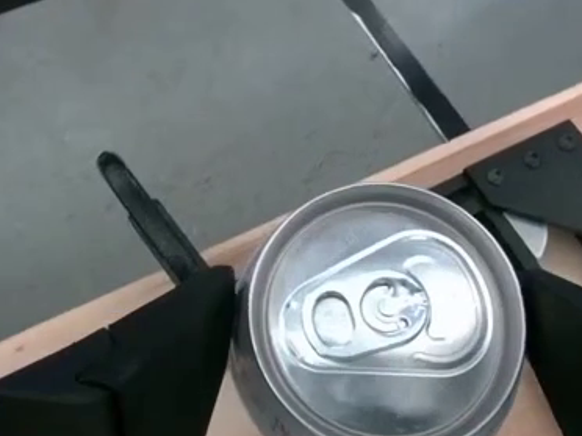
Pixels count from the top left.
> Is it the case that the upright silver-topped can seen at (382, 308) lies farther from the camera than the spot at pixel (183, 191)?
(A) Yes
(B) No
B
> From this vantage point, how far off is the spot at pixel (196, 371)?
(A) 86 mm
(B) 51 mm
A
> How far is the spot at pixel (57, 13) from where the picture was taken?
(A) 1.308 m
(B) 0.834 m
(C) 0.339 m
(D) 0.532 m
A
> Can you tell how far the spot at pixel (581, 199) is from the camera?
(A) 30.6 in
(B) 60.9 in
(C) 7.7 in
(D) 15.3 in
C
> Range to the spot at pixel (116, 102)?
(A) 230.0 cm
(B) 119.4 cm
B
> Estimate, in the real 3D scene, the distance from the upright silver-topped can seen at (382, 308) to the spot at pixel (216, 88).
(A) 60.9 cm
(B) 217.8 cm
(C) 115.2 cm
C
